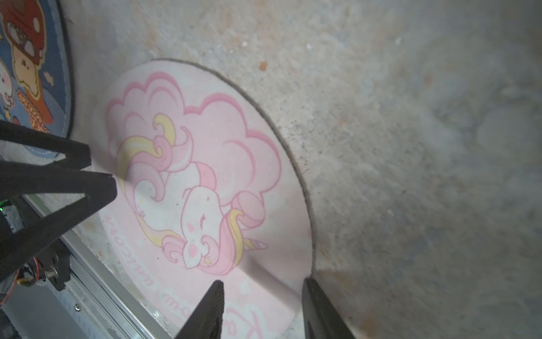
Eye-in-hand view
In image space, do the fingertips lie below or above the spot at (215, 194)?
In the 2D image, the fingertips are below the spot at (215, 194).
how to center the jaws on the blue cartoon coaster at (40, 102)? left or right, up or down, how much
20.1 cm to the left and 6.8 cm up, roughly.
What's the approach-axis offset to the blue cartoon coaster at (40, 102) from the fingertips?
11.5 cm in the pointing direction.
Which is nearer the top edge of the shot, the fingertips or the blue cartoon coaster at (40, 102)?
The blue cartoon coaster at (40, 102) is nearer the top of the shot than the fingertips.
